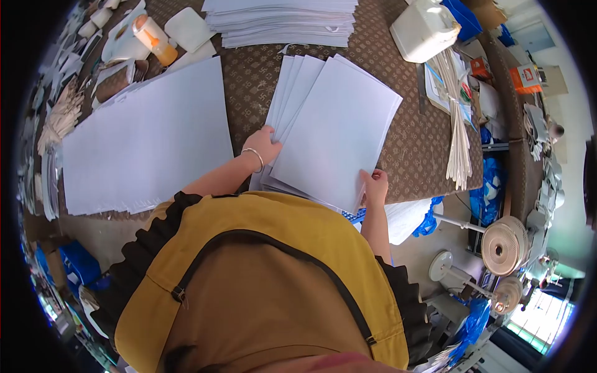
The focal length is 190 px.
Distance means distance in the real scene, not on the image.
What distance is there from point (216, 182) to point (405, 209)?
1.146m

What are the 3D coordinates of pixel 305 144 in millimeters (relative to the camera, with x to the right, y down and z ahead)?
(-7, -103, 514)

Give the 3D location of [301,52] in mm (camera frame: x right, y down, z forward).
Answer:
(-19, -423, 515)

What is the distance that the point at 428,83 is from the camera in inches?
22.84

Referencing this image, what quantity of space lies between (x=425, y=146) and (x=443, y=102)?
0.232 metres

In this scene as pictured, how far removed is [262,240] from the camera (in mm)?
202

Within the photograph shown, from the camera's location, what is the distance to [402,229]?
1.175m

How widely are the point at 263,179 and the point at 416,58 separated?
724 mm

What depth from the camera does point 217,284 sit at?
0.150 metres

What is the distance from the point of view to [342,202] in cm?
53.3

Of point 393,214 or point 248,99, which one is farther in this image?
point 393,214

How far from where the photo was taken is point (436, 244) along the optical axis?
1.471m

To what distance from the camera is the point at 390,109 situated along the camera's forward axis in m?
0.542

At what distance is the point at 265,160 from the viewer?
0.426 meters

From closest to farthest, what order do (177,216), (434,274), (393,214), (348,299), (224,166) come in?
(348,299), (177,216), (224,166), (393,214), (434,274)

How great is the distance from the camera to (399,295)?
0.196 m

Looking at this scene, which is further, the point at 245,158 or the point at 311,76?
the point at 311,76

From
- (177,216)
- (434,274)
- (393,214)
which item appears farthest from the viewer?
(434,274)

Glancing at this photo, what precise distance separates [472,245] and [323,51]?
2198 millimetres

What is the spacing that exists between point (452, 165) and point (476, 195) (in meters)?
1.329

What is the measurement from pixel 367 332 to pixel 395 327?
4.0cm

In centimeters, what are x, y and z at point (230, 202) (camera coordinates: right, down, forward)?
(-10.1, 2.5, 23.4)

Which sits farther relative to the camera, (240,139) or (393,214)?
(393,214)
